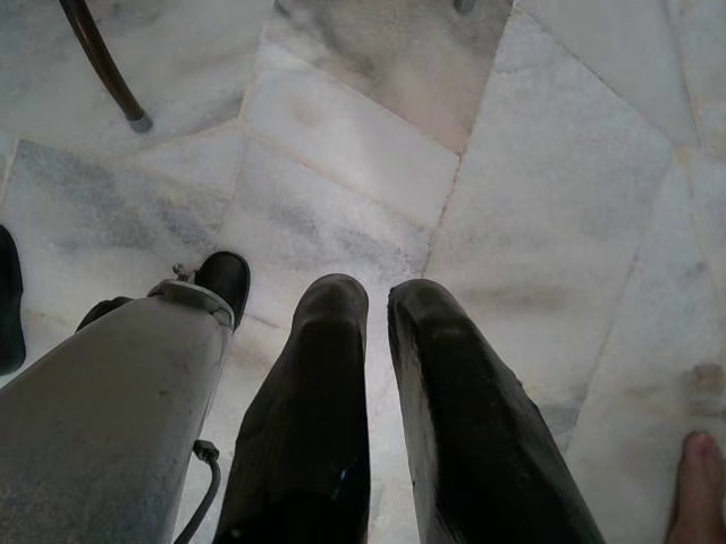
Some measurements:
Report the depth value at the spot at pixel (307, 181). Roughly is fine. 64 cm
Please give distance of the spot at pixel (524, 138) from the spot at pixel (228, 113). Roughly is fine. 43 cm
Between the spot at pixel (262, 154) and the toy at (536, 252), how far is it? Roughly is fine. I don't see any toy in this image.
What's the distance to the pale marble floor at (545, 205) from the camera position? Roughly is fine. 69 cm
